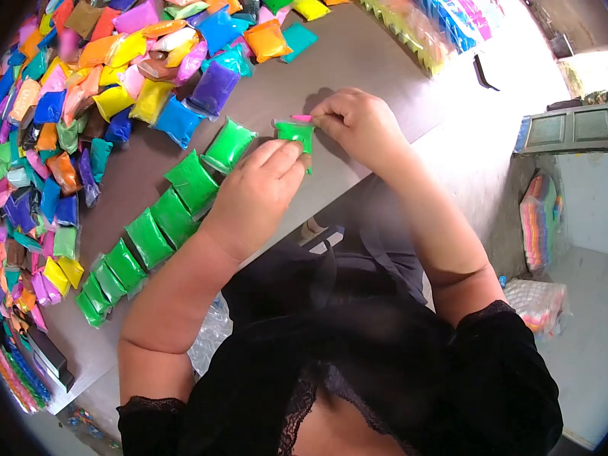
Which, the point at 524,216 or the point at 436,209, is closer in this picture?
the point at 436,209

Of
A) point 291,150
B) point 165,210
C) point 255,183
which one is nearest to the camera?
point 255,183

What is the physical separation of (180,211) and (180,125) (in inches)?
4.21

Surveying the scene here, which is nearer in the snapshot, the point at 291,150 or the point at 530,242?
the point at 291,150

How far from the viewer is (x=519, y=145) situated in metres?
1.111

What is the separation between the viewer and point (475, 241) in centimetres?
23.4

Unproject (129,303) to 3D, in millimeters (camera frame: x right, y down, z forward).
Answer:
(-242, 105, 244)

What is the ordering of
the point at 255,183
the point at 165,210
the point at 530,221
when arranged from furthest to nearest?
the point at 530,221 > the point at 165,210 > the point at 255,183

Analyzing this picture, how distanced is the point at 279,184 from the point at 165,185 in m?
0.161

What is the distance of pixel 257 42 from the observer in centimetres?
22.7

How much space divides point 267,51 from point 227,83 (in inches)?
2.62

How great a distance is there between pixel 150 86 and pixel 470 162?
4.911ft

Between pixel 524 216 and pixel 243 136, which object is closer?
pixel 243 136

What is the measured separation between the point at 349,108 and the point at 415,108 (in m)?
0.183

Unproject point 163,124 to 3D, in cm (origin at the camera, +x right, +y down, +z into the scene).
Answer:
(-18.2, -12.9, 23.8)

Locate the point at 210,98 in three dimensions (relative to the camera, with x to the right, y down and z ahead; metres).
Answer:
(-0.118, -0.158, 0.240)

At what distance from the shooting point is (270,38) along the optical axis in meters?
0.226

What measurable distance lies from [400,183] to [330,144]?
0.369 feet

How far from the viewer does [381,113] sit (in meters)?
0.213

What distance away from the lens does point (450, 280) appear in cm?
26.0

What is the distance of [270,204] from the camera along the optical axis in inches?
8.50

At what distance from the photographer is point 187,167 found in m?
0.253

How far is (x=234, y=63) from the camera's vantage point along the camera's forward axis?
0.789 ft
